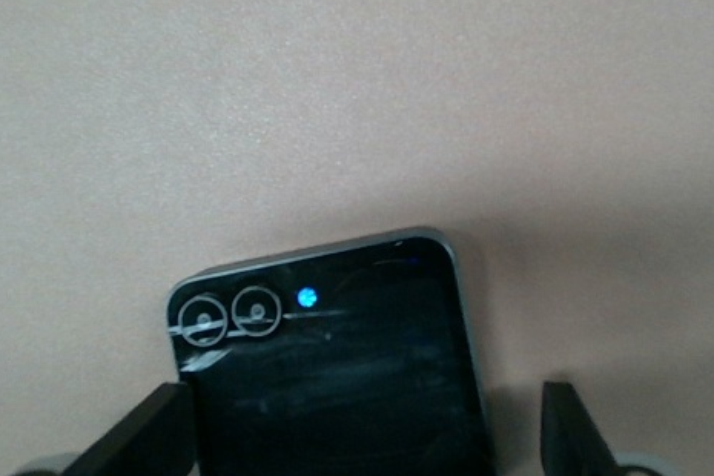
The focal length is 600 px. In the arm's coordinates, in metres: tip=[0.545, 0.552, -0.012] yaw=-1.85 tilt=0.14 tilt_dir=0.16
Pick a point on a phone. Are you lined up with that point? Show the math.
Phone: at (324, 358)
Going straight down, the gripper lands at: (373, 396)
Offset right in the image ≈ -0.009 m
Offset up in the image ≈ 0.017 m
Image right, in the arm's axes = (cos(yaw), sin(yaw)) = (cos(-1.85), sin(-1.85)) = (-0.276, -0.961)
Image up, in the arm's axes = (-sin(yaw), cos(yaw)) = (0.961, -0.276)
Move = offset right × image right + offset up × image up = -0.009 × (-0.276, -0.961) + 0.017 × (0.961, -0.276) = (0.019, 0.004) m
Goal = tip + move = (0.545, 0.552) + (0.019, 0.004) = (0.564, 0.556) m
Distance to move = √(0.019² + 0.004²) = 0.019 m
Lined up (within 0.02 m)? 0.019 < 0.02, so yes
